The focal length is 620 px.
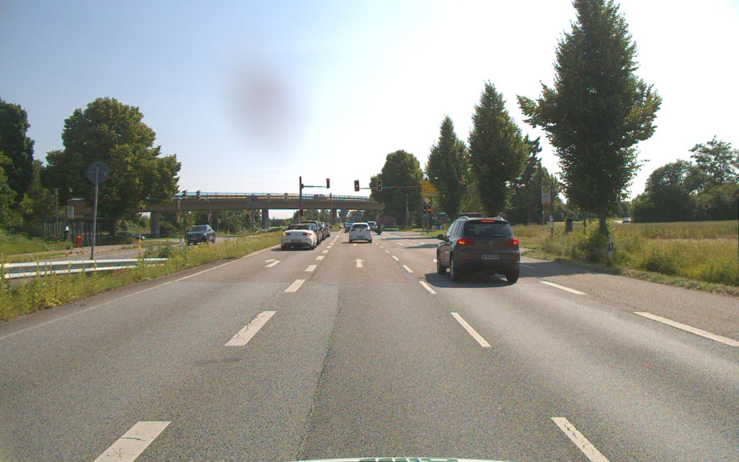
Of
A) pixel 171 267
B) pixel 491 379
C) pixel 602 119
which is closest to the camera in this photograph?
pixel 491 379

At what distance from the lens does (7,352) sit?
7.44 meters

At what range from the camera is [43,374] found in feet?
20.7

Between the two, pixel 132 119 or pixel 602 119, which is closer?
pixel 602 119

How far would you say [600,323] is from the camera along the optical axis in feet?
32.2

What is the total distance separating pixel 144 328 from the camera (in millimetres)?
9140

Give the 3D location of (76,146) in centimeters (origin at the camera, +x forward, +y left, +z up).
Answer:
(6583, 3169, 818)

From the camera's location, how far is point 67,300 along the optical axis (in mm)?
12219

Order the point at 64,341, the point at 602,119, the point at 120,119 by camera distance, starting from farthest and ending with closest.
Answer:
the point at 120,119 → the point at 602,119 → the point at 64,341

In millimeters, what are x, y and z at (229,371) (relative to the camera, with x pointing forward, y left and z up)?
(6448, 1518, -1428)

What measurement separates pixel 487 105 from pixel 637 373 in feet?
137

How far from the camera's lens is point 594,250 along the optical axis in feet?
85.3

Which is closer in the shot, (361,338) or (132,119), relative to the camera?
(361,338)

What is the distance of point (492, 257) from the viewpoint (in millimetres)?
15450

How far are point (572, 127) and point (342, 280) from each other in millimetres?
14997

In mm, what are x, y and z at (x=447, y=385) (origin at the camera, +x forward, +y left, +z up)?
(5970, -688, -1452)

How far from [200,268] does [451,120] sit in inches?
1926

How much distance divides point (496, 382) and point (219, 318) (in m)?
5.39

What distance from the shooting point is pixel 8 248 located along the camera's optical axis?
41208 millimetres

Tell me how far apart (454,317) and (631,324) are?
2.77m

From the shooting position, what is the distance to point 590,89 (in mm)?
26724

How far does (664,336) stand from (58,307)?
1027 cm

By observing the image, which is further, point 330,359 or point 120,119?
point 120,119
